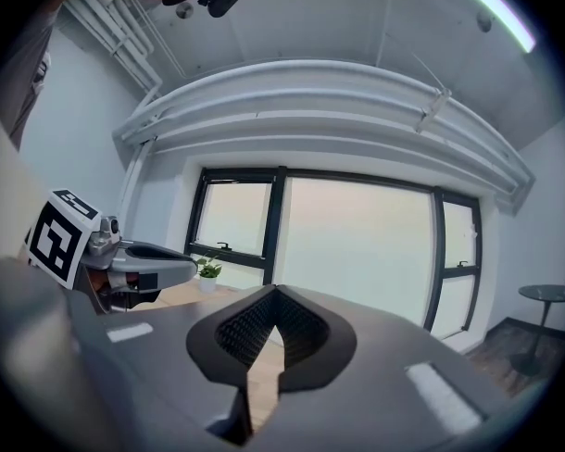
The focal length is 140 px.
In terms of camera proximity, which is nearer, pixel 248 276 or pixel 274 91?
pixel 274 91

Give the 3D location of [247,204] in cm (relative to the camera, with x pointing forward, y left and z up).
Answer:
(127.5, 32.5, 20.3)

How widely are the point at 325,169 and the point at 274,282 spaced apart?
1.11 m

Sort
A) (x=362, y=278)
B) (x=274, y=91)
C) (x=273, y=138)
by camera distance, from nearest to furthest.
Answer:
1. (x=274, y=91)
2. (x=273, y=138)
3. (x=362, y=278)

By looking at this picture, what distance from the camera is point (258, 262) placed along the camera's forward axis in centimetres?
116.5

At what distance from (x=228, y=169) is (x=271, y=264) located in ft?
3.37

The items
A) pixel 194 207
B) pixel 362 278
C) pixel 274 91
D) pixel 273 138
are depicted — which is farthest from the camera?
pixel 194 207

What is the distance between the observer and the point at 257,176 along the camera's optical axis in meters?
1.24

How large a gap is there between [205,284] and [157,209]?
99.0 centimetres

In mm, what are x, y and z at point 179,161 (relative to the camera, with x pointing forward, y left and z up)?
(1113, 1022, 625)

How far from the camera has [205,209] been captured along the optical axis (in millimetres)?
1345

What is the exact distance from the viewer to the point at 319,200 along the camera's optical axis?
121.5 cm

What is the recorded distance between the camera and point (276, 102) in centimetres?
70.9

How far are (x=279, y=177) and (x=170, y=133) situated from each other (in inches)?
48.03

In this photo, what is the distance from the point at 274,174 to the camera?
4.011ft

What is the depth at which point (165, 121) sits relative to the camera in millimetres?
806

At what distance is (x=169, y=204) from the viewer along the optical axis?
1064 millimetres

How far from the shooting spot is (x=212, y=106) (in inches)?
29.38

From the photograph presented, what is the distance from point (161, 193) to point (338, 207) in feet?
5.57

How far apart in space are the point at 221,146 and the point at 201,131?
12.02 inches

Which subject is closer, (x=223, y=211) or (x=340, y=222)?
(x=340, y=222)

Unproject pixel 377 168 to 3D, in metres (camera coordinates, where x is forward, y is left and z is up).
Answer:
(0.973, -0.787, 0.470)

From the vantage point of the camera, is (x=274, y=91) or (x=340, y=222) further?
(x=340, y=222)
